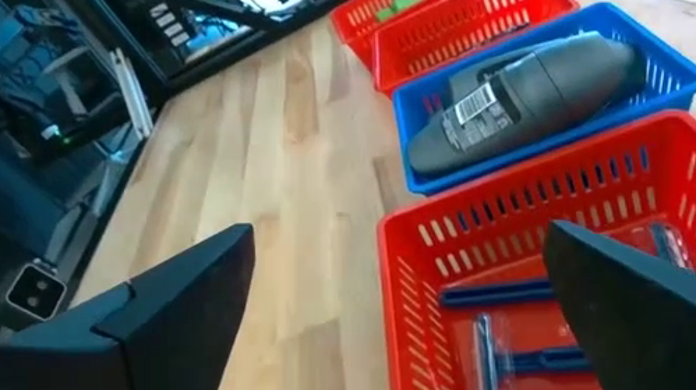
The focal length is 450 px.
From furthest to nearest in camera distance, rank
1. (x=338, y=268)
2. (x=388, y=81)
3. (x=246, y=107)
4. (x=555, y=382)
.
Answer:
(x=246, y=107), (x=388, y=81), (x=338, y=268), (x=555, y=382)

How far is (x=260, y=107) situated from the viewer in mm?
557

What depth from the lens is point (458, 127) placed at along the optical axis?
0.757 feet

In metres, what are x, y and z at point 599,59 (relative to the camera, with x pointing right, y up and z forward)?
(0.120, 0.065, 0.207)

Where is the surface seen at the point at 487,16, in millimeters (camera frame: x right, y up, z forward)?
(125, 160, 391)

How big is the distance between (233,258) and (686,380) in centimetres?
8.1

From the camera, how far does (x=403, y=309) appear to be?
0.657 feet

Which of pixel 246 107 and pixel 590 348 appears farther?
pixel 246 107

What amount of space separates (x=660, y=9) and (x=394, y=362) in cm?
35.0

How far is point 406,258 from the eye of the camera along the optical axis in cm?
23.2

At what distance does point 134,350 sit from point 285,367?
0.738 ft

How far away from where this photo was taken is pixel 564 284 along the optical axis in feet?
0.321

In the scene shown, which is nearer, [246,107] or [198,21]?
[246,107]

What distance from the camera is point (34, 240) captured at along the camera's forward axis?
2.579 meters

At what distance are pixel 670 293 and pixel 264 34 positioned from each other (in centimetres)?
71.7

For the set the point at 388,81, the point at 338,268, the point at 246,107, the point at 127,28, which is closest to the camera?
the point at 338,268

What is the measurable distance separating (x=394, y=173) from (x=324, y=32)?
36.4 centimetres

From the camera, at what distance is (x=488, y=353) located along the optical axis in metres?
0.206

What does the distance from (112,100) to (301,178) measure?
0.543 meters

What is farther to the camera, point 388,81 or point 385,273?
point 388,81

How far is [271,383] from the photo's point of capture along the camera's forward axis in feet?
0.882

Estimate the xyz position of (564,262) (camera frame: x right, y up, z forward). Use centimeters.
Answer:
(4.8, -1.5, 9.8)

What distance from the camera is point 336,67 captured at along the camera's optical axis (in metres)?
0.533
